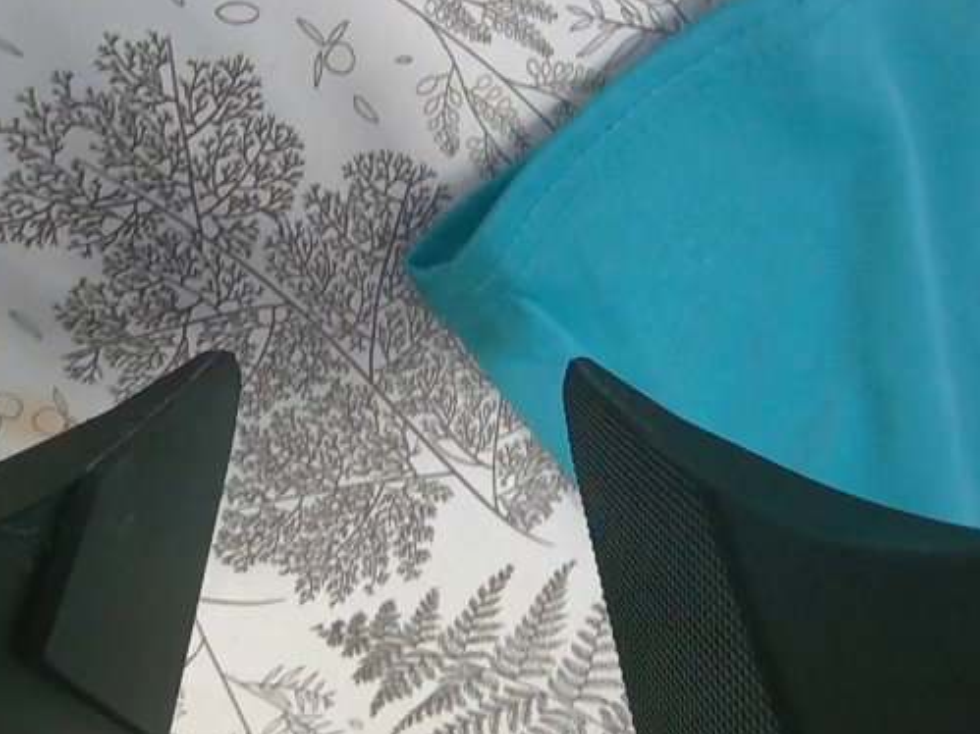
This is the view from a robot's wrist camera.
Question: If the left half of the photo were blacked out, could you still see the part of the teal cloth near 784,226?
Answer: Yes.

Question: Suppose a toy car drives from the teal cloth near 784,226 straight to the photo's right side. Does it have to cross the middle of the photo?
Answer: No.

